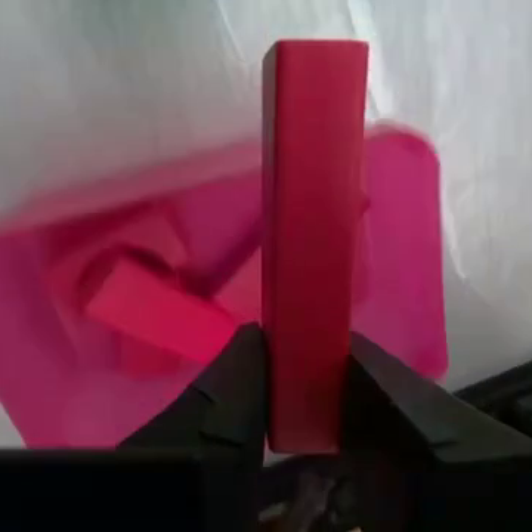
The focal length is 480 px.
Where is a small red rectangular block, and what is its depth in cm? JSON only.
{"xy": [314, 68], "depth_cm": 7.3}
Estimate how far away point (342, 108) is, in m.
0.074
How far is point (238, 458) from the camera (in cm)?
6.2
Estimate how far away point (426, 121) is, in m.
0.241
